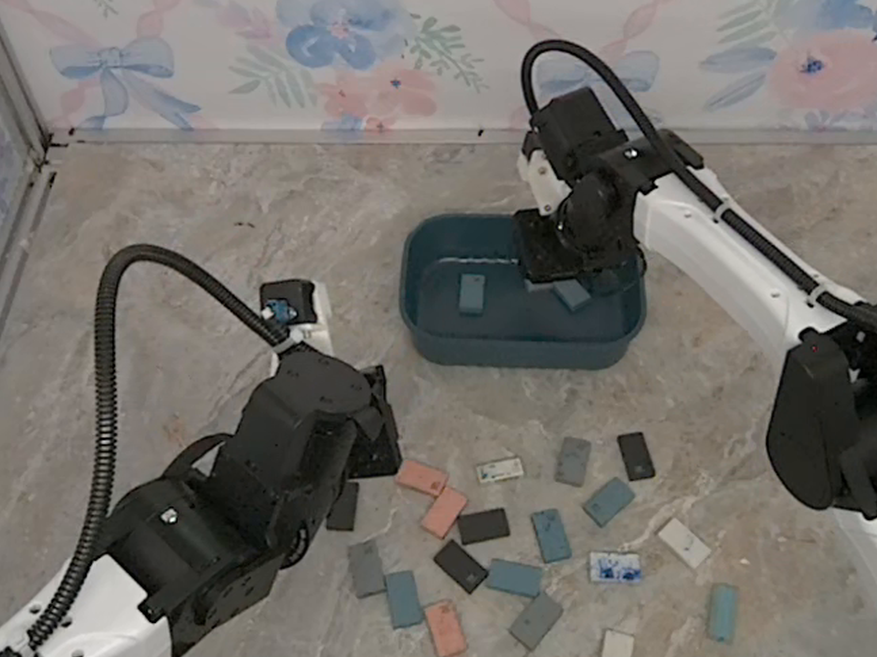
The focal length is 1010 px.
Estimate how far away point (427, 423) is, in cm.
98.5
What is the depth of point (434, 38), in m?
1.16
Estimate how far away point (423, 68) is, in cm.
119.2
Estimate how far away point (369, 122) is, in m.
1.25
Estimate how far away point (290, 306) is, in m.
0.67
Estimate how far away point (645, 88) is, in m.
1.22
